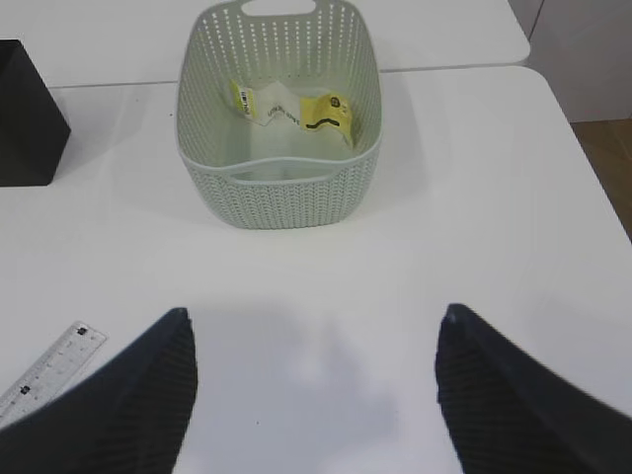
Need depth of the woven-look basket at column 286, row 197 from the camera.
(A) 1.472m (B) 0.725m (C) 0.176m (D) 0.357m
D
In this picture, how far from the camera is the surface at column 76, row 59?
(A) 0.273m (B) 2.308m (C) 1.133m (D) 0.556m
D
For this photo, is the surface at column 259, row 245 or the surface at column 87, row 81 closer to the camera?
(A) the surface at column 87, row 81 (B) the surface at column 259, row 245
B
